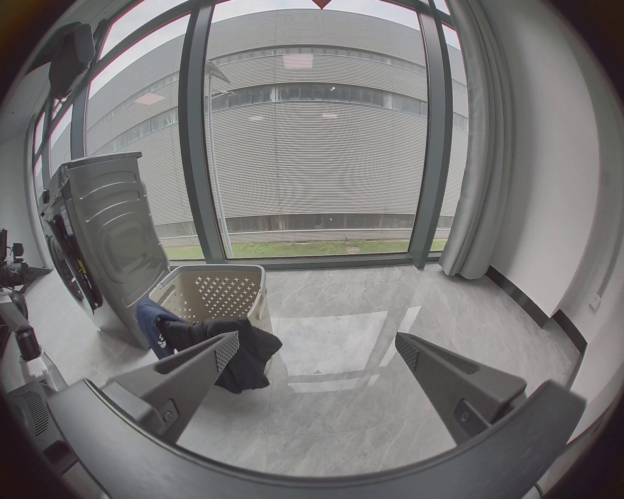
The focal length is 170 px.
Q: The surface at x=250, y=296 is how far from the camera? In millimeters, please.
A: ~613 mm.
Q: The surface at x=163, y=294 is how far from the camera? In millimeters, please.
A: ~452 mm.
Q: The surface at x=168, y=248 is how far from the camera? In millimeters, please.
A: ~1114 mm.
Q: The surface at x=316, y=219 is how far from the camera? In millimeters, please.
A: ~1107 mm.
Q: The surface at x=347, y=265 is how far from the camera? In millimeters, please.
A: ~1180 mm.
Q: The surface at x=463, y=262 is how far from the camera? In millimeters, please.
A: ~944 mm.
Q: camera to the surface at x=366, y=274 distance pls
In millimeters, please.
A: ~1104 mm.
